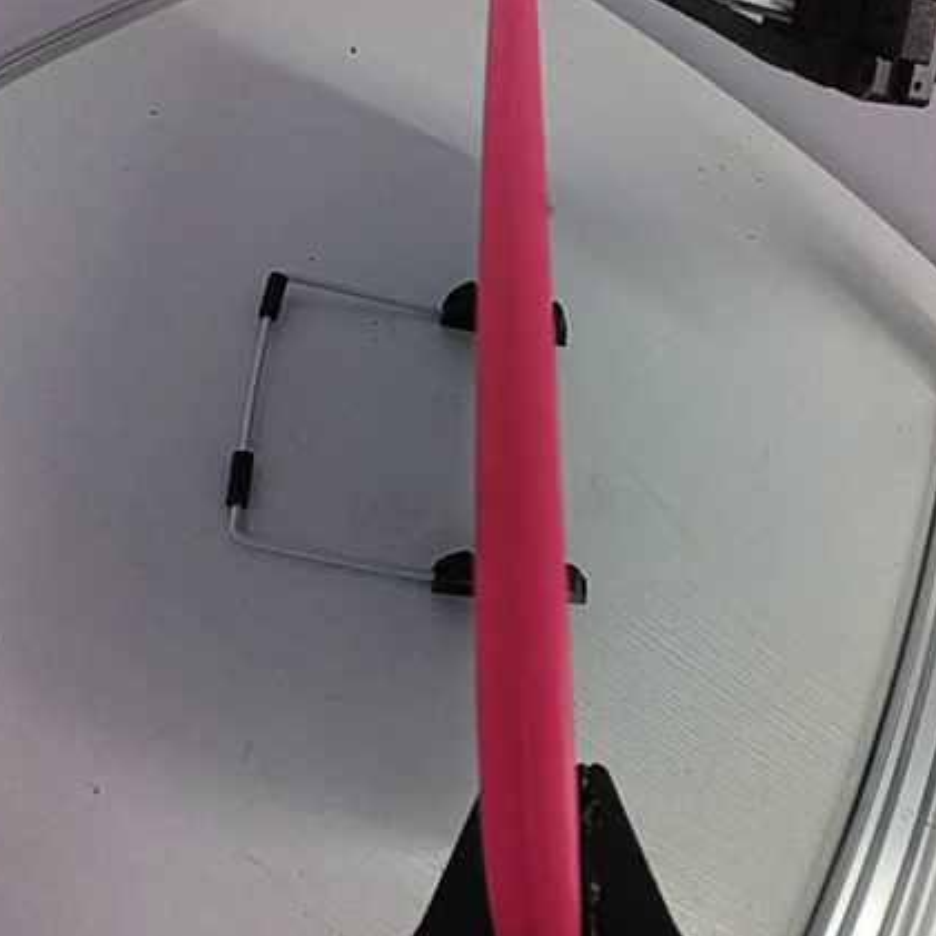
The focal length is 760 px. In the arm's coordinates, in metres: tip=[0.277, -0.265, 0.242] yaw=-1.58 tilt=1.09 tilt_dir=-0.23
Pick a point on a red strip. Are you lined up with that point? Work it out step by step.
Red strip: at (521, 608)
Going straight down, the gripper lands at: (341, 827)
Gap right in the image ≈ -0.025 m, after correcting for the viewing angle (in raw pixels, the point is right of the landing spot)
Gap up in the image ≈ 0.007 m
Image right, in the arm's axes = (cos(yaw), sin(yaw)) = (cos(-1.58), sin(-1.58)) = (-0.009, -1.000)
Image up, in the arm's axes = (-sin(yaw), cos(yaw)) = (1.000, -0.009)
Move = gap right * image right + gap up * image up = -0.025 * (-0.009, -1.000) + 0.007 * (1.000, -0.009) = (0.007, 0.025) m
Target = tip + move = (0.277, -0.265) + (0.007, 0.025) = (0.284, -0.240) m
Length of the move = sqrt(0.007^2 + 0.025^2) = 0.026 m
Lined up (within 0.02 m)? 0.026 >= 0.02, so no
